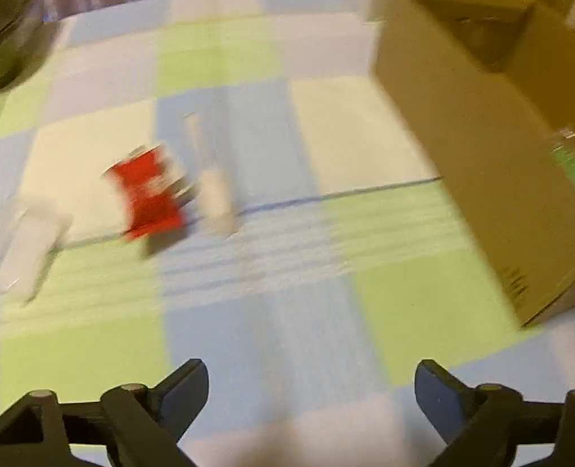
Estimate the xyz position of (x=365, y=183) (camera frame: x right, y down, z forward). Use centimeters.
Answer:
(7.1, -4.6, 37.8)

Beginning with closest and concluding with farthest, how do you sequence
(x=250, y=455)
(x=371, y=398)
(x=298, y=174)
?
1. (x=250, y=455)
2. (x=371, y=398)
3. (x=298, y=174)

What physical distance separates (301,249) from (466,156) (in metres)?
0.159

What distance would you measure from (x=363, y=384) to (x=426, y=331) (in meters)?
0.065

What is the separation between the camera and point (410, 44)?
37.0cm

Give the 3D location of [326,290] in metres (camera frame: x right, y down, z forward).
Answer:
(0.029, 0.043, 0.316)

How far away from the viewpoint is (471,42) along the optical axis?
0.447 metres

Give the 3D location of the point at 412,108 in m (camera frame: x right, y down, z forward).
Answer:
(0.124, -0.127, 0.398)

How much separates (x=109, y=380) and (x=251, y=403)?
0.103m

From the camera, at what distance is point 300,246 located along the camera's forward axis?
338 mm

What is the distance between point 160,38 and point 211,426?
477 millimetres

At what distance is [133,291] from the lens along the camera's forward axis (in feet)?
1.012

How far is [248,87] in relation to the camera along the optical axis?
44.8cm

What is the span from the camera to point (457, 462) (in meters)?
0.063

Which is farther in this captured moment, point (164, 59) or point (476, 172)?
point (164, 59)

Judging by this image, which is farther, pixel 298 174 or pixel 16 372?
pixel 298 174

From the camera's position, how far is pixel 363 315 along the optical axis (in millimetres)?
305

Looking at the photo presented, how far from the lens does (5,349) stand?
273mm

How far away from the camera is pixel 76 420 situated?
0.083 metres

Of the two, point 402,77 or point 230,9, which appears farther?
point 230,9

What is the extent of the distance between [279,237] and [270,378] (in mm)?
117

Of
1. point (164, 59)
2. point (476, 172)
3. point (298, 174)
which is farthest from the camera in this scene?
point (164, 59)

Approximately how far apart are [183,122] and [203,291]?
192 millimetres
